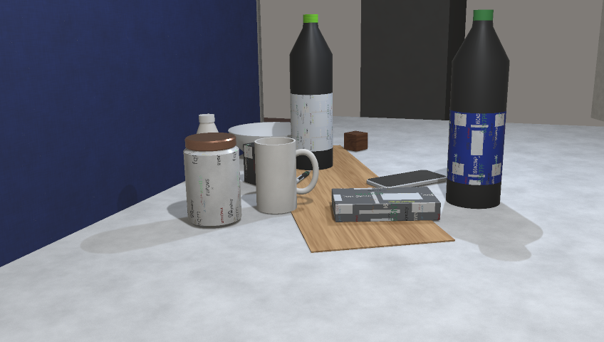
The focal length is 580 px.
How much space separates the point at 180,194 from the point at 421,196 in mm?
430

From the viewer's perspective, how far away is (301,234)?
2.756ft

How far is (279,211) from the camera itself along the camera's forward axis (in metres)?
0.926

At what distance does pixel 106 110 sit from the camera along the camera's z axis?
4.190 ft

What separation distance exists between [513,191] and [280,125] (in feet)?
1.974

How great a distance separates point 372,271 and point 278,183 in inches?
10.32

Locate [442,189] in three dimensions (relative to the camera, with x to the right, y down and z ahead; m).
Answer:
(0.255, 0.033, 1.056)

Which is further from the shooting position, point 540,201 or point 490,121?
point 540,201

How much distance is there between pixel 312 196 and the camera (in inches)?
40.05

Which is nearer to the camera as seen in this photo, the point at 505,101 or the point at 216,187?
the point at 216,187

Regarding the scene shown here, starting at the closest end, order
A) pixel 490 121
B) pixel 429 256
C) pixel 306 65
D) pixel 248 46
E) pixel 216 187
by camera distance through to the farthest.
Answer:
pixel 429 256, pixel 216 187, pixel 490 121, pixel 306 65, pixel 248 46

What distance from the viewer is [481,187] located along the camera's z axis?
36.67 inches

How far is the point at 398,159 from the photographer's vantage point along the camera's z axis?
51.02 inches

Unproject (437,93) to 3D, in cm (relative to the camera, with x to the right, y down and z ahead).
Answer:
(60.9, -34.7, 261.2)

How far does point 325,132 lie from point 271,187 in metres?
0.307

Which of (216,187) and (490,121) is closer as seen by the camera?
(216,187)

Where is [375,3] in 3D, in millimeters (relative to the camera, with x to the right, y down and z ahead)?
(328, -751, 2617)

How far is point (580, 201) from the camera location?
968 millimetres

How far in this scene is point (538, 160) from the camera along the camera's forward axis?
4.137 ft

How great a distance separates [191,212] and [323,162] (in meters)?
0.398

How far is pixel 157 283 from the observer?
684mm

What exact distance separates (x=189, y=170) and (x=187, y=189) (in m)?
0.033

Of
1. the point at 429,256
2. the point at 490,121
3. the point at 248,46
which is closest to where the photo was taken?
the point at 429,256
